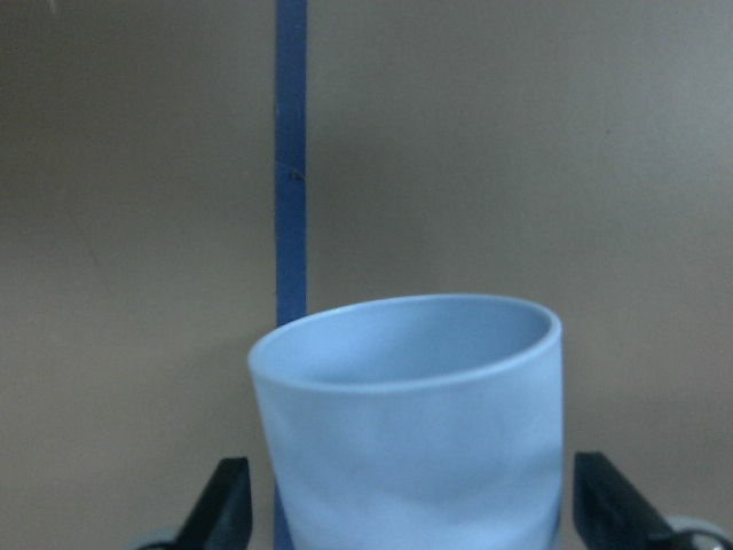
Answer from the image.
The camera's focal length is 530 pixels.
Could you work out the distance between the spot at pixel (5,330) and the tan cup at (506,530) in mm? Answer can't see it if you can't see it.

can't see it

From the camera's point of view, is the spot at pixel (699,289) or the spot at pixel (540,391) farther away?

spot at pixel (699,289)

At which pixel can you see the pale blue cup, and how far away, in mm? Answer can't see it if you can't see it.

(414,424), 136 millimeters

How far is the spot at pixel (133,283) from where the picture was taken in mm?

180

